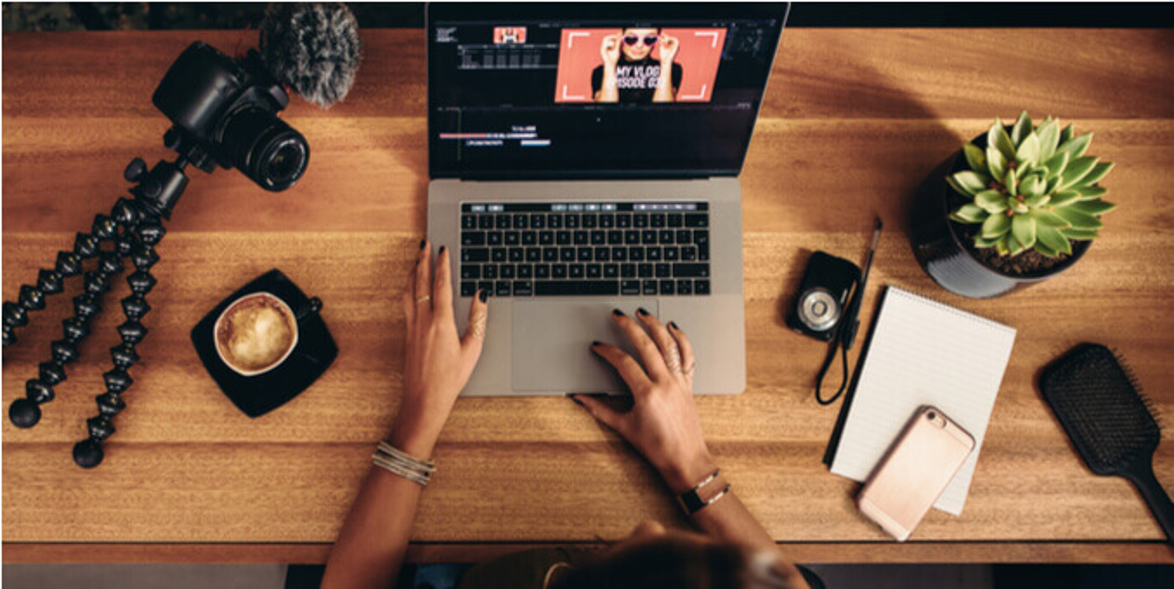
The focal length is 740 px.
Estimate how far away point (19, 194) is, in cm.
80.5
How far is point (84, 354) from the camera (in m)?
0.775
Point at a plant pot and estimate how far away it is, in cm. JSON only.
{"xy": [952, 246], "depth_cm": 73.2}
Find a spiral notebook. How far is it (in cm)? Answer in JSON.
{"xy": [923, 378], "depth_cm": 78.4}
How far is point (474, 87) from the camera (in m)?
0.707
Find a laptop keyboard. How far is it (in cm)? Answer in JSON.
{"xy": [585, 250], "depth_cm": 79.0}
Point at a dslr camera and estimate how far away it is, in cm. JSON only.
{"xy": [231, 116], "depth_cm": 71.8}
